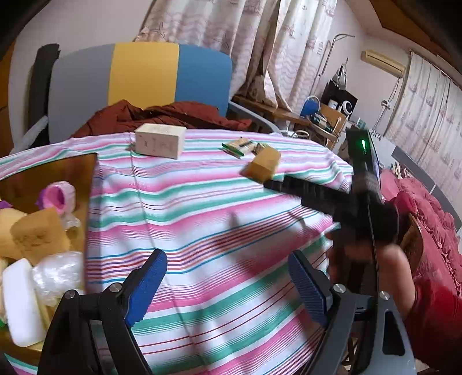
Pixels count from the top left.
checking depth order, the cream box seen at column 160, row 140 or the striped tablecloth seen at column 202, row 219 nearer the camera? striped tablecloth
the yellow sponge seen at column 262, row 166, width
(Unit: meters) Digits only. 0.051
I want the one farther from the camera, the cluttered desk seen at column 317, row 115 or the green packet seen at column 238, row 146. cluttered desk
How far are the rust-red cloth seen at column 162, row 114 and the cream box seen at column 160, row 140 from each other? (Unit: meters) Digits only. 0.312
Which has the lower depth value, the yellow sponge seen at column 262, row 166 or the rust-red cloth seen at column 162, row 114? yellow sponge
